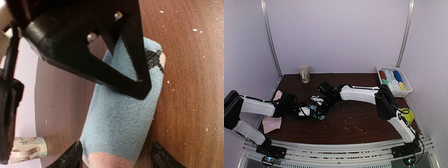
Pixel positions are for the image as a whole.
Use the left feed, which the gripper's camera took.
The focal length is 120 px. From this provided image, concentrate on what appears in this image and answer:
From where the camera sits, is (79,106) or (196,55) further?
(79,106)

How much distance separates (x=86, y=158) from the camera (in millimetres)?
92

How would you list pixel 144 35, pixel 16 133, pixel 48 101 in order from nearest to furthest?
1. pixel 144 35
2. pixel 48 101
3. pixel 16 133

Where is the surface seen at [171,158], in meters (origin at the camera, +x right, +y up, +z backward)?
(0.037, -0.047, -0.062)

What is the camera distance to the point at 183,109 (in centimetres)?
10.0

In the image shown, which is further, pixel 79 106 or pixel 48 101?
pixel 48 101

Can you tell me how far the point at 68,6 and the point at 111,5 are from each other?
0.022m

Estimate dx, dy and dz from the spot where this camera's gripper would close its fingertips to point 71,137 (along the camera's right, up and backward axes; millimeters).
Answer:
(-91, -50, -124)

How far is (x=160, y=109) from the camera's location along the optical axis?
0.116 metres

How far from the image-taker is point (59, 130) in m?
0.254

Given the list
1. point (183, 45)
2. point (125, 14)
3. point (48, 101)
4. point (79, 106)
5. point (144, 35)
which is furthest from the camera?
point (48, 101)

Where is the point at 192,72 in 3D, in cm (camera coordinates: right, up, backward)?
(7.6, 1.5, -9.7)

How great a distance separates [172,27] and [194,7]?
41 mm

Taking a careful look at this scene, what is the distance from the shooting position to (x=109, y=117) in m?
0.087

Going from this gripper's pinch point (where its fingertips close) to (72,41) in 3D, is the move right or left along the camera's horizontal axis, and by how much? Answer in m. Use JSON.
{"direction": "left", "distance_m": 0.019}

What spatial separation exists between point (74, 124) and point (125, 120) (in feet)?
0.526

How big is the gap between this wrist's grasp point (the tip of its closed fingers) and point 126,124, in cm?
2.7

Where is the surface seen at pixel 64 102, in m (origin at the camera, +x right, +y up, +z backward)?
(-0.113, -0.033, -0.245)

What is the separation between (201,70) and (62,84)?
0.874ft

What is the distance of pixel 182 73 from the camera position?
4.11 inches

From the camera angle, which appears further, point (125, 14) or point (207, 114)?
point (207, 114)

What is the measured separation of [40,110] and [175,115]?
424 mm

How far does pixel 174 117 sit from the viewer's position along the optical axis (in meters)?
0.105

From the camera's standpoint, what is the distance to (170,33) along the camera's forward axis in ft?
0.376

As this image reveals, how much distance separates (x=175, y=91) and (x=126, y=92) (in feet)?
0.197

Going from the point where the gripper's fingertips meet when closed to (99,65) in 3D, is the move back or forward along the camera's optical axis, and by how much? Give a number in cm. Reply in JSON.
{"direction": "back", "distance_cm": 3.4}

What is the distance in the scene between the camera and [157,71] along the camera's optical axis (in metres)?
0.094
